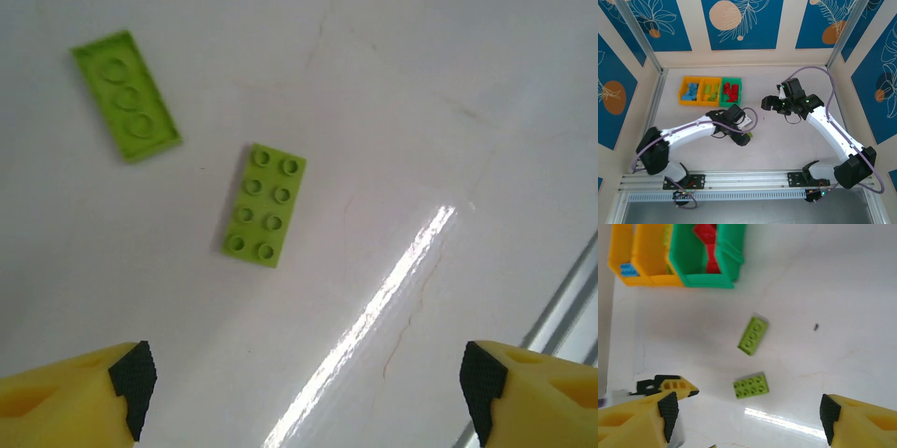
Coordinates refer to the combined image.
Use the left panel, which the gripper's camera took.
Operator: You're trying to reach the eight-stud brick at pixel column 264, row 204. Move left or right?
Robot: Left, as far as I can tell.
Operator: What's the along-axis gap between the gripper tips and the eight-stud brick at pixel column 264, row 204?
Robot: About 11.6cm along the axis.
